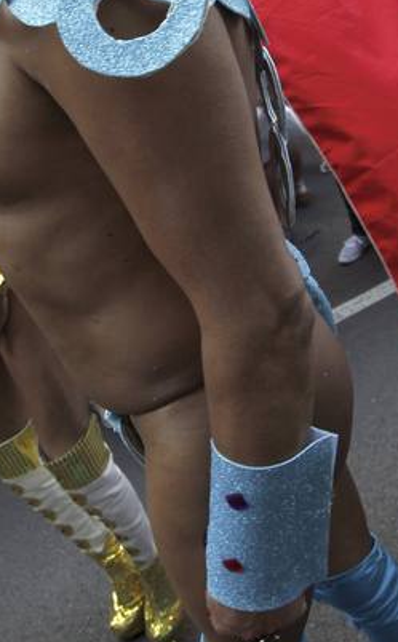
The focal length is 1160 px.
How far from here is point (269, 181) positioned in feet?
5.82

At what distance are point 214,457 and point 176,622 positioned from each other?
176 cm

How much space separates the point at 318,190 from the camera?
7.11 metres

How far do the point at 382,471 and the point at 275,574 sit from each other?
6.55 feet

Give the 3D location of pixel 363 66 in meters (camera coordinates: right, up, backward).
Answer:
(0.40, 0.61, -2.75)

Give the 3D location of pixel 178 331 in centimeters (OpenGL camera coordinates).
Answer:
(-3, -1, -168)

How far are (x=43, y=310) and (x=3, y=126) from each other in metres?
0.32

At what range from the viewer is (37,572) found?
3.92 m

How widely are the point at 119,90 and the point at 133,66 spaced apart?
37mm

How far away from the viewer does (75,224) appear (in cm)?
158

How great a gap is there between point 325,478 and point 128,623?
180cm

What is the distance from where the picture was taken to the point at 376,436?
3822 mm

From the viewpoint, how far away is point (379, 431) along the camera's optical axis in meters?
3.85

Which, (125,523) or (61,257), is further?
(125,523)

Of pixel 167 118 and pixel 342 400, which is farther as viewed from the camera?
pixel 342 400

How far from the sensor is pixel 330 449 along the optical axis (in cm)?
162

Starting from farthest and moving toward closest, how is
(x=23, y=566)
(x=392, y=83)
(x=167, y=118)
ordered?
1. (x=23, y=566)
2. (x=392, y=83)
3. (x=167, y=118)

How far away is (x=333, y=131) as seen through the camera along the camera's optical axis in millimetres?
2697

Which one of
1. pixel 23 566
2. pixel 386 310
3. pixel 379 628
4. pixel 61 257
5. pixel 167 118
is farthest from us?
pixel 386 310

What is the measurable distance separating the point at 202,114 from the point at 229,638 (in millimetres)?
889

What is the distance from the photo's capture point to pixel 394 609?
7.13 feet

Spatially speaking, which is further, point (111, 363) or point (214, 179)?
point (111, 363)

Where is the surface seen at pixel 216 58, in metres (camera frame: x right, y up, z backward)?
(0.02, 0.31, -1.36)
